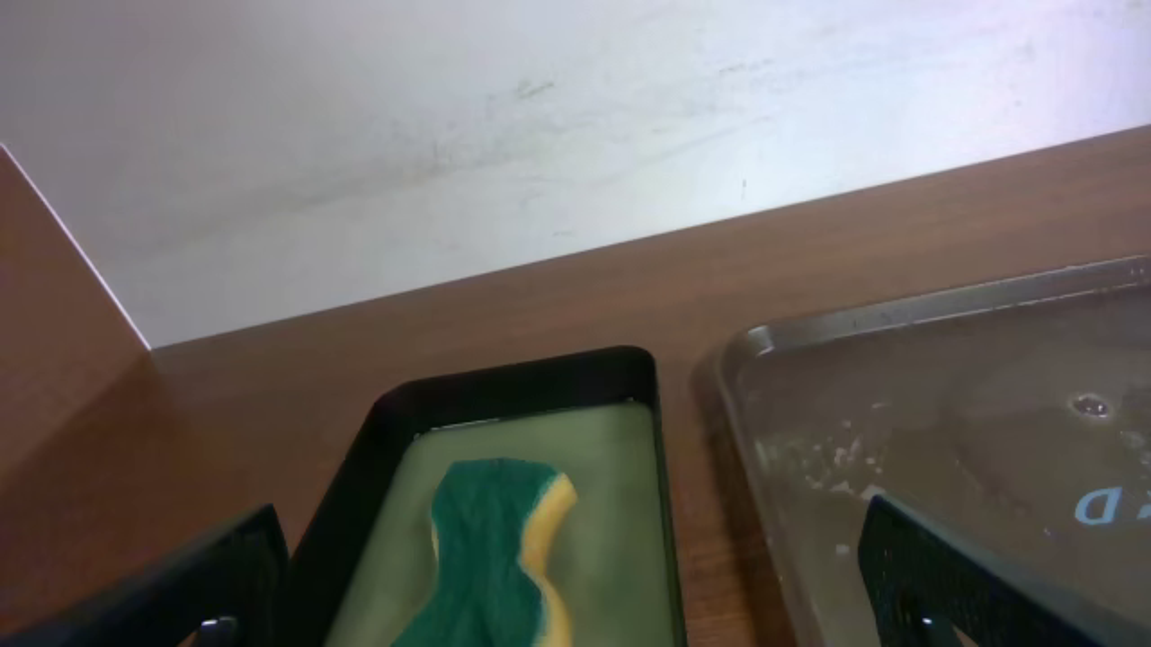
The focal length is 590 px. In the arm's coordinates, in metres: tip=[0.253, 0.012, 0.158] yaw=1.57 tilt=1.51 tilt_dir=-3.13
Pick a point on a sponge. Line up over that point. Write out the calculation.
Sponge: at (506, 500)
Where the gripper would land: below the picture
Gap right in the picture ≈ -0.069 m
Gap up in the picture ≈ 0.145 m
Picture right, in the arm's axes = (cos(yaw), sin(yaw)) = (cos(1.57), sin(1.57)) = (0.001, 1.000)
Picture up, in the arm's axes = (-sin(yaw), cos(yaw)) = (-1.000, 0.001)
Move = gap right · picture right + gap up · picture up = -0.069 · (0.001, 1.000) + 0.145 · (-1.000, 0.001) = (-0.145, -0.069) m
Goal = tip + move = (0.253, 0.012) + (-0.145, -0.069) = (0.108, -0.057) m
Distance to move = √((-0.145)² + (-0.069)²) = 0.161 m
Lined up before moving (within 0.02 m)? 0.161 ≥ 0.02, so no
